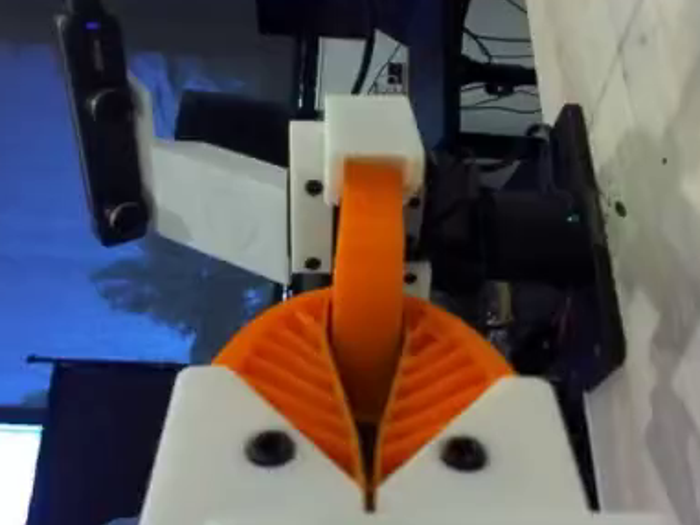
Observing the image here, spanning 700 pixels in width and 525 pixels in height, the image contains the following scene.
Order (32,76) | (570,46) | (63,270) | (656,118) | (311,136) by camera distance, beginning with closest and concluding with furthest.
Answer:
(311,136)
(656,118)
(570,46)
(63,270)
(32,76)

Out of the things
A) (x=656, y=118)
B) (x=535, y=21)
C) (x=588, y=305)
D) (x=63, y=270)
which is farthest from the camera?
(x=63, y=270)

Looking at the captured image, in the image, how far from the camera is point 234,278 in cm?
276.7

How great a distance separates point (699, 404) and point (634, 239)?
0.367 feet

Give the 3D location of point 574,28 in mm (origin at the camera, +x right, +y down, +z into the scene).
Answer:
(171, -179, 512)

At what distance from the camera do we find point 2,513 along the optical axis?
2.385m

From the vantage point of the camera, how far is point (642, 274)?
1.253 feet

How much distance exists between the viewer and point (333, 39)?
2.217 m

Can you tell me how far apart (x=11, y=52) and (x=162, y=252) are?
4.061 ft

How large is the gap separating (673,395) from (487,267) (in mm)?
134

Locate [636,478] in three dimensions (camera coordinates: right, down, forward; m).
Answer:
(0.160, 0.121, 0.375)

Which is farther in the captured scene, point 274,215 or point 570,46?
point 570,46

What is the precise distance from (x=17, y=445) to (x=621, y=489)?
255.4 centimetres

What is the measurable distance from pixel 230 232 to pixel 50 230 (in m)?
2.726

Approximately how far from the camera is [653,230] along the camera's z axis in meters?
0.373

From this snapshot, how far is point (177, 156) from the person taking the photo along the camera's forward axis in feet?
1.108

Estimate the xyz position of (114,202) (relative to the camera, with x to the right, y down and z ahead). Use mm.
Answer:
(-123, -31, 353)

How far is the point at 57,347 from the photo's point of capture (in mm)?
2618

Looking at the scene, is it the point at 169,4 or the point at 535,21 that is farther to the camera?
the point at 169,4

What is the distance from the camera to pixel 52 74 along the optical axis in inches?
120.53

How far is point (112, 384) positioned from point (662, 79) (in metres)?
1.854

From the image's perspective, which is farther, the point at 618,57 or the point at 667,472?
the point at 618,57

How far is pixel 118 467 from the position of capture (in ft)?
6.106
